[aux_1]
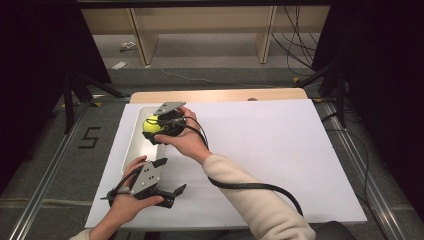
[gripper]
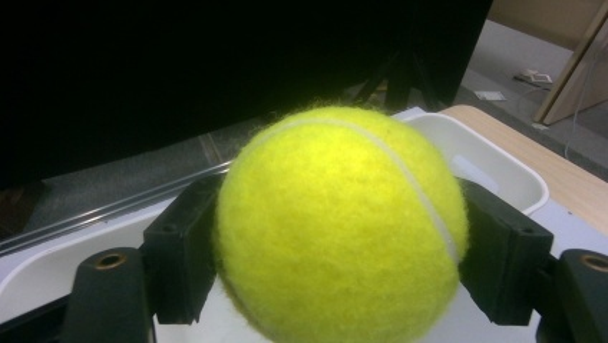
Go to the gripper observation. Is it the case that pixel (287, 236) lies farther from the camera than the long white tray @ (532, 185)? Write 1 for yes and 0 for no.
0

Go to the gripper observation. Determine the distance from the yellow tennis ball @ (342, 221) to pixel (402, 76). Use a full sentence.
The Euclidean distance from the yellow tennis ball @ (342, 221) to pixel (402, 76) measures 1439 millimeters.

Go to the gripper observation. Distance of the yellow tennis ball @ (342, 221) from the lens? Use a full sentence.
The camera depth at the yellow tennis ball @ (342, 221) is 67 millimeters.

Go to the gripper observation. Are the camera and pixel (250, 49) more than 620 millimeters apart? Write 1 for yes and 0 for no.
1

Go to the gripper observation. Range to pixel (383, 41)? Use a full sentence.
Pixel (383, 41) appears at a camera distance of 1223 millimeters.

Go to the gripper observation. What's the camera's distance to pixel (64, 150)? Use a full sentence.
From where the picture was taken, pixel (64, 150) is about 1001 millimeters away.

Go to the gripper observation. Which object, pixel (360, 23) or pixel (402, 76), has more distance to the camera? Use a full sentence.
As for pixel (360, 23) and pixel (402, 76), the farther away is pixel (402, 76).

